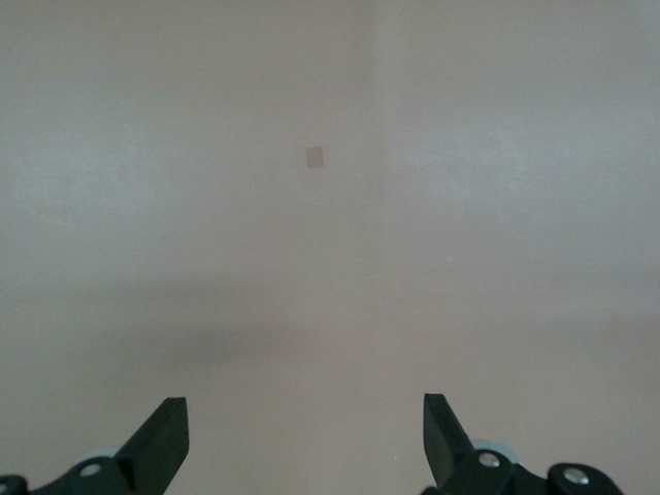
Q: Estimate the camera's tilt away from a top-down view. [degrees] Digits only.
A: 5
